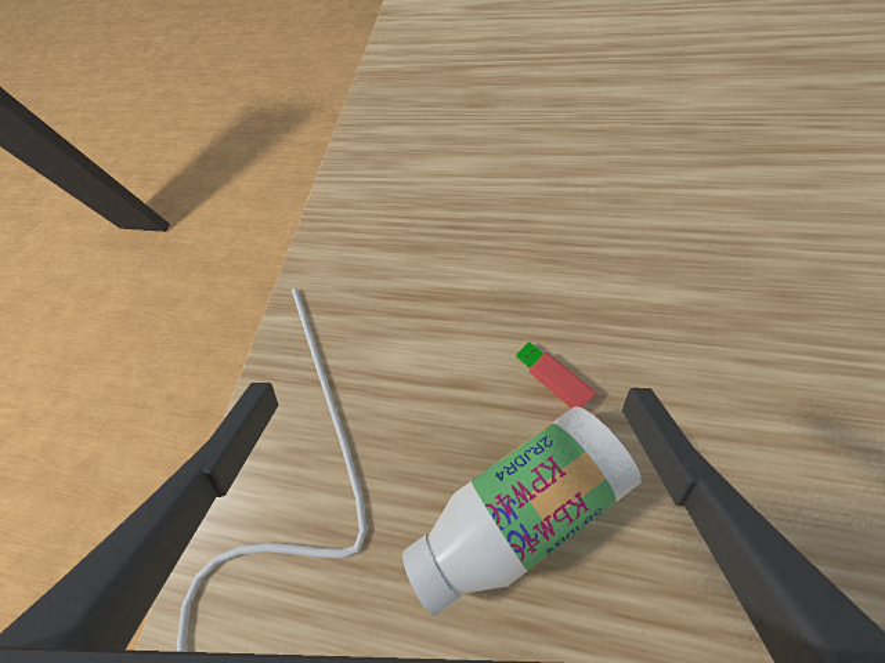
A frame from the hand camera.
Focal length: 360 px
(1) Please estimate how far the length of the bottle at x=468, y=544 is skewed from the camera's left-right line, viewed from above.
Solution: approximately 33°
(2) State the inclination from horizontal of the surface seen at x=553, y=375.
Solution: approximately 2°
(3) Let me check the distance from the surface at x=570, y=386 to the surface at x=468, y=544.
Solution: approximately 103 mm
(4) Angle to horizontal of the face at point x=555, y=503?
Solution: approximately 14°
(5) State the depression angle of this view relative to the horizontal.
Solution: approximately 66°
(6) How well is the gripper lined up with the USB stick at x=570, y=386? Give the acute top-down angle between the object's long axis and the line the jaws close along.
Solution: approximately 45°
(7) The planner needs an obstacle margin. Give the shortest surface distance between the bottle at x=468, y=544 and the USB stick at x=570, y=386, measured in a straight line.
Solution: approximately 6 mm
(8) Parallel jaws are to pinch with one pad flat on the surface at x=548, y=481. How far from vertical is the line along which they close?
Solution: approximately 8°
